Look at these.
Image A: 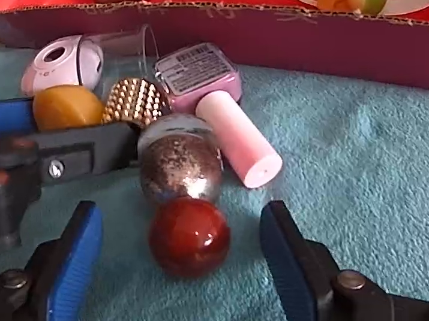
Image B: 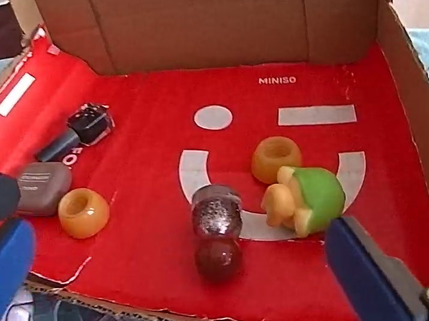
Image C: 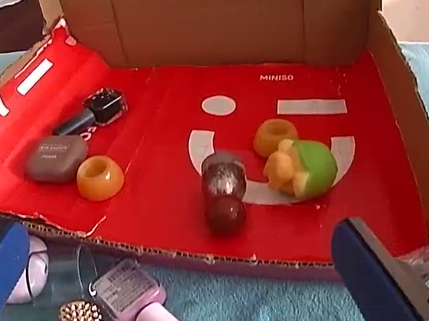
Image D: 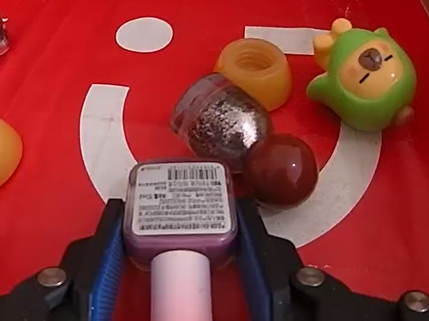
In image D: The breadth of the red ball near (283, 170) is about 2.6 cm.
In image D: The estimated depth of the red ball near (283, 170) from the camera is 11.7 cm.
